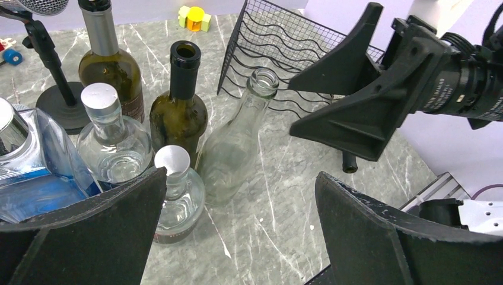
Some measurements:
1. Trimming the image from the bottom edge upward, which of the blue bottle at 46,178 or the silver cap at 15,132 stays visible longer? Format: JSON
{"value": "the silver cap"}
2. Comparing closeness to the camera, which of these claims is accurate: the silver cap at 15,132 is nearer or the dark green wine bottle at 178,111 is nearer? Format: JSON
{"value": "the silver cap is nearer"}
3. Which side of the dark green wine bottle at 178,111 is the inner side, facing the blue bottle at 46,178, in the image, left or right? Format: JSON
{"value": "left"}
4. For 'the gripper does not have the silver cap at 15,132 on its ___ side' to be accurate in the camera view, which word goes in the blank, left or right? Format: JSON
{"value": "right"}
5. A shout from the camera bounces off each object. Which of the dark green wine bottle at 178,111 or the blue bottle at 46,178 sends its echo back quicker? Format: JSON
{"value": "the blue bottle"}
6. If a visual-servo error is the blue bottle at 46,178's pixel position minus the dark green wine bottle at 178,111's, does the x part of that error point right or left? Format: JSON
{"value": "left"}
